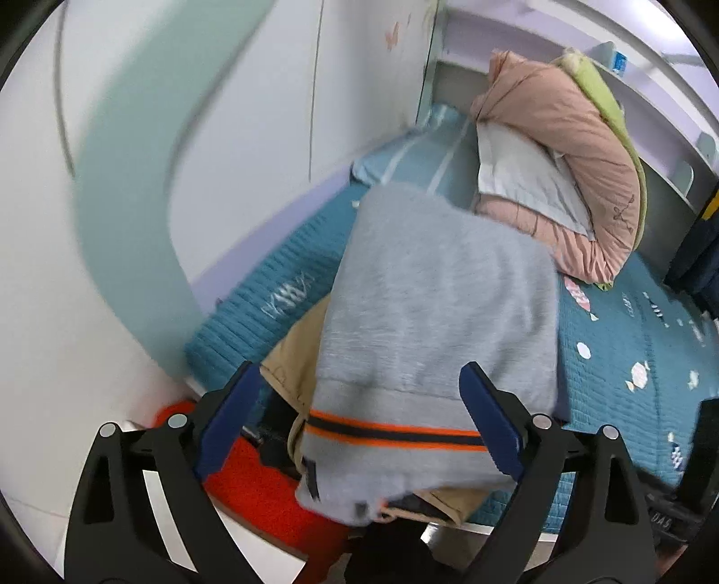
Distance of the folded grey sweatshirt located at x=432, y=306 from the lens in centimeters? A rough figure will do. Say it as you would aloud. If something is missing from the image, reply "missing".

Twenty-two centimetres

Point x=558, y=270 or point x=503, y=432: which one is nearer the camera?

Point x=503, y=432

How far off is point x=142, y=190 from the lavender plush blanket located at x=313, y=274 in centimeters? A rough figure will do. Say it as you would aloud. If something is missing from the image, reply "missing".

missing

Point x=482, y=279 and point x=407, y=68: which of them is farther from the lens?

Point x=407, y=68

